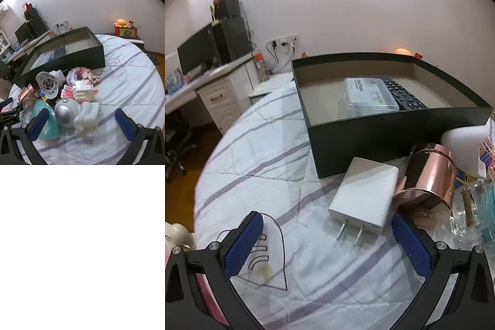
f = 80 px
Is the striped white quilt near <127, 82> at a shallower depth than the white figurine near <88, 120>? Write 1 for yes and 0 for no.

0

Is the orange toy box near <126, 31> at a shallower depth than the silver ball near <65, 114>? Write 1 for yes and 0 for no.

0

Is pixel <51, 143> at a shallower depth than pixel <108, 77>? Write 1 for yes and 0 for no.

1

Is pixel <134, 96> at a shallower depth than pixel <38, 96>? Write 1 for yes and 0 for no.

1

Is pixel <62, 119> at a shallower depth than pixel <29, 37>? Write 1 for yes and 0 for no.

1

